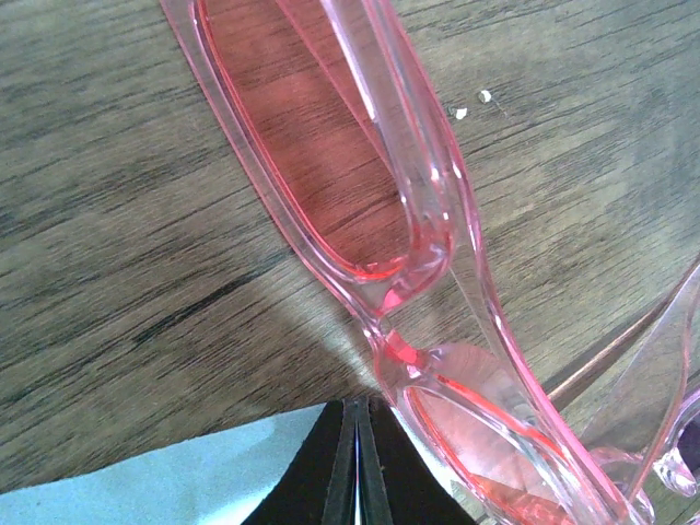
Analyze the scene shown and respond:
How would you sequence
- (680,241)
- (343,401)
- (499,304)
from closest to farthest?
(343,401), (499,304), (680,241)

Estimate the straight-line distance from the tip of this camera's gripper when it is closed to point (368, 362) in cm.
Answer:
1.3

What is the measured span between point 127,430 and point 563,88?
12.5cm

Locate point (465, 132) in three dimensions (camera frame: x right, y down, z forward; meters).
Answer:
(0.025, -0.031, 0.098)

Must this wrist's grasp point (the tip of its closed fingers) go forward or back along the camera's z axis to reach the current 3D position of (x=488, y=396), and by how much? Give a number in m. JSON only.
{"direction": "forward", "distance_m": 0.019}

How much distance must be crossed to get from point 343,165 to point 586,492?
5.07 inches

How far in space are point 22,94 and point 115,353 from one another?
0.045 meters

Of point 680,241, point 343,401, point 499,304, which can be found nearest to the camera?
point 343,401

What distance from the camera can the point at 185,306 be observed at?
0.264 feet

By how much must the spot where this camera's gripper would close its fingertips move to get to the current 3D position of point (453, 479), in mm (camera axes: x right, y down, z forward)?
(26, 22, 19)

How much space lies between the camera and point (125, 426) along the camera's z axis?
3.14 inches

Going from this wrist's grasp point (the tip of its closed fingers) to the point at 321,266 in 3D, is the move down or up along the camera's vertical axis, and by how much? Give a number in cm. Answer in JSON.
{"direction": "up", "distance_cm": 3.5}

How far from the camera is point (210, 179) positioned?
79mm

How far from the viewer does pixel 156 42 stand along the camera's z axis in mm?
72

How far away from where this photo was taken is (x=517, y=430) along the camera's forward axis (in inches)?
4.72

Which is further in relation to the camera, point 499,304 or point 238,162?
point 499,304

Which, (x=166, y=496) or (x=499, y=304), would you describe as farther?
(x=499, y=304)

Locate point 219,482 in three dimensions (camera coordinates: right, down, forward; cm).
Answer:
(-2.8, 4.5, 8.9)

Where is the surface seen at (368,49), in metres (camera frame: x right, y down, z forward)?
(0.003, -0.044, 0.086)

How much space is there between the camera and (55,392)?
0.244 feet

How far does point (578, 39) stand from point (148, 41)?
0.099 meters

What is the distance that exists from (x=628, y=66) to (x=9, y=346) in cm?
15.4

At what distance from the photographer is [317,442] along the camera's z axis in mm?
70

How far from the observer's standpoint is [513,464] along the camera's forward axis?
0.121 metres

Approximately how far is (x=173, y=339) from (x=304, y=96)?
0.053m

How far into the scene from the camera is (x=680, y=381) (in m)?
0.149

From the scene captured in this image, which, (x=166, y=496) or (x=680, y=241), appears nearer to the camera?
(x=166, y=496)
